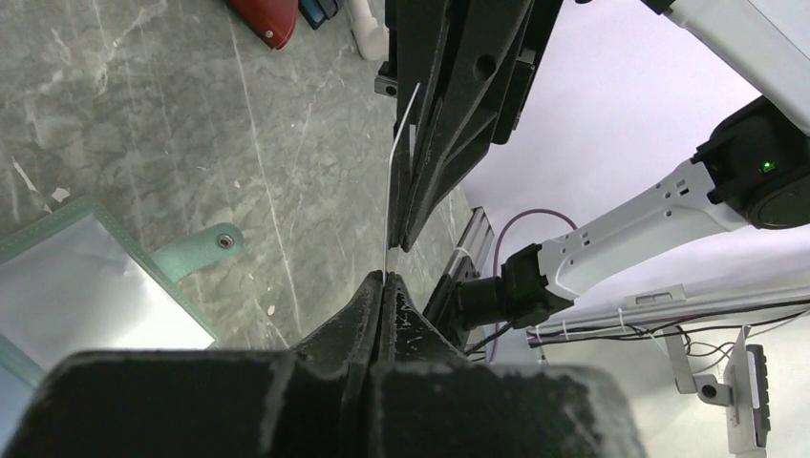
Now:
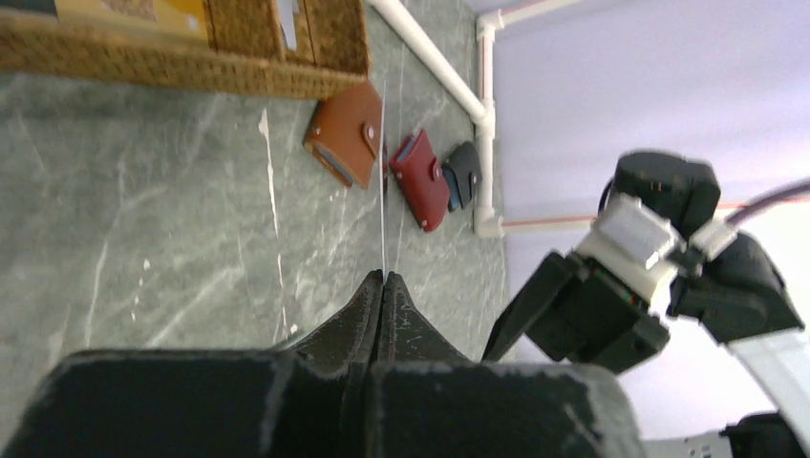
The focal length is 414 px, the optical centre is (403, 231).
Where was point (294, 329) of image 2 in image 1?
[63, 195]
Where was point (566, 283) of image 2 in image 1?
moved
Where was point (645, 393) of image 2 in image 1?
[606, 181]
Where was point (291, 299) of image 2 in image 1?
[30, 148]
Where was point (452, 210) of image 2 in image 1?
[315, 24]
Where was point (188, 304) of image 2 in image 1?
out of view
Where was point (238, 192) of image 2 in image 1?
out of view
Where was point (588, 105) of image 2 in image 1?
out of view
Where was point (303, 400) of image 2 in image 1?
on the gripper
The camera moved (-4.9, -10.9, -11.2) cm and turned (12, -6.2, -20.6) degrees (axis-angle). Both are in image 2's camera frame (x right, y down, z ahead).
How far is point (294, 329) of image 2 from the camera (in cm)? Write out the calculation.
Match in image 1: (63, 195)
Lens distortion: small
With the camera's turn undone = (63, 195) rotated by (-12, 6.2, 20.6) degrees = (154, 181)
Disparity in y = 181 - 329 = -148 px
Pixels from centre = 181 - 231 = -50 px
Depth = (focal length * move down - pixels from centre * move ahead) / disparity = (414 * (-10.9) - (-50) * (-11.2)) / (-148) = (-4512.6 - 560) / (-148) = -5072.6 / (-148) = 34.3 cm
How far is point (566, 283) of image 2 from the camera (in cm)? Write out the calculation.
Match in image 1: it moved, so can't triangulate
Estimated depth ~ 27.9 cm
